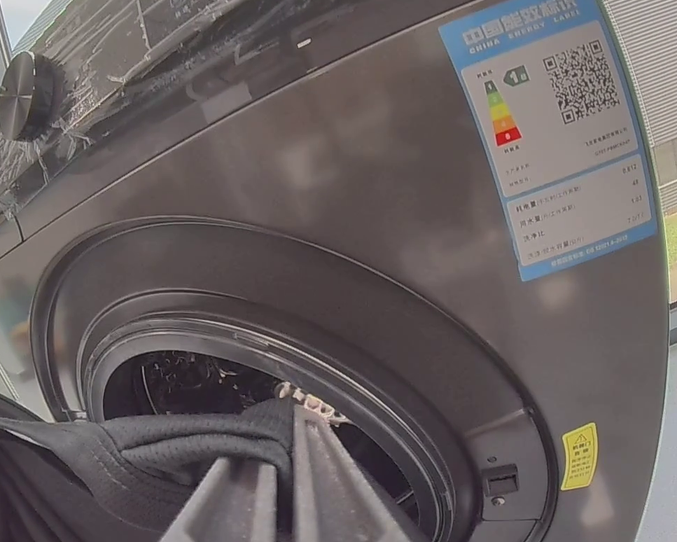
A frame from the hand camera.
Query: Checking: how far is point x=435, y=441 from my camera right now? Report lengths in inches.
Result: The camera sees point x=435, y=441 at a depth of 8.2 inches.
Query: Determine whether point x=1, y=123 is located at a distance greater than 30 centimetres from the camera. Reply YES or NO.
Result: NO
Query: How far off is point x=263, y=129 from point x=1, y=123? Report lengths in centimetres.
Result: A straight line from point x=1, y=123 to point x=263, y=129 would be 19.0 centimetres long.
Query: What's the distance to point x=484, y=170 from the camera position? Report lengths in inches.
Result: The range from the camera to point x=484, y=170 is 5.4 inches.
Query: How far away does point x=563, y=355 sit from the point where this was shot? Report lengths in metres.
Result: Point x=563, y=355 appears at a camera distance of 0.162 metres.
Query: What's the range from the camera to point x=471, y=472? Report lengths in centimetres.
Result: Point x=471, y=472 sits 21.3 centimetres from the camera.
